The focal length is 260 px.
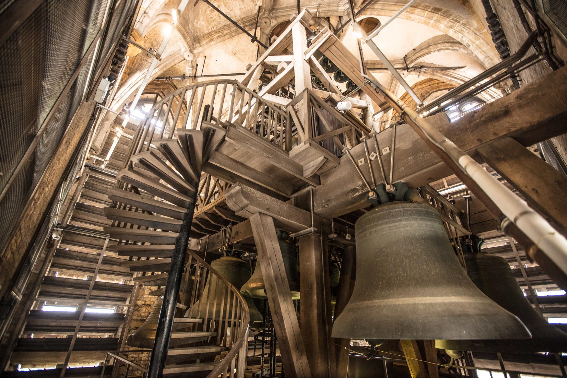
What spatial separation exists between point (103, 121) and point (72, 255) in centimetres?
405

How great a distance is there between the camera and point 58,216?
676cm

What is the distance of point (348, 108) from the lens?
3.45 meters

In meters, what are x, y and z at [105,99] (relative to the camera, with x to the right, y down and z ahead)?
(-3.01, -1.51, 4.32)

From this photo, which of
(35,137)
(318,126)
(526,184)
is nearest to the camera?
(35,137)

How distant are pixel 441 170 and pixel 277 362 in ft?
33.4

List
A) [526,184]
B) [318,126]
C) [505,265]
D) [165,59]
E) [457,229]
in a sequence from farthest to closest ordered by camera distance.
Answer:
[165,59] > [318,126] > [457,229] > [505,265] > [526,184]

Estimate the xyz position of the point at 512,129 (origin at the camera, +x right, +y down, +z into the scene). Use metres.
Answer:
(1.72, -0.45, 1.92)

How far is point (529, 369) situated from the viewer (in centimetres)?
587

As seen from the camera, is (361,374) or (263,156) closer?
(263,156)

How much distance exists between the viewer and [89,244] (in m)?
7.77

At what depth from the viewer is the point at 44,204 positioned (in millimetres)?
2199

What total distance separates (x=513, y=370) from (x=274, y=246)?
23.9 ft

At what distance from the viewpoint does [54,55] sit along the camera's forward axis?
113 cm

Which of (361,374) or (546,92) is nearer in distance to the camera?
(546,92)

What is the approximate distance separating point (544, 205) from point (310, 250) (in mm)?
2305

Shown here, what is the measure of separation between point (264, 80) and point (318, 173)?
7434 millimetres

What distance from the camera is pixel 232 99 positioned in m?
3.32

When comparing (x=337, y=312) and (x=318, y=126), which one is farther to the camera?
(x=318, y=126)

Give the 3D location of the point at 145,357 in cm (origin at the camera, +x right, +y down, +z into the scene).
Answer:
(-407, 497, 755)

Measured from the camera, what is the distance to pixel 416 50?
9.42 meters

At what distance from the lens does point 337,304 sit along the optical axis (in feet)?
11.7

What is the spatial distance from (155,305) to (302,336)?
3.70 m
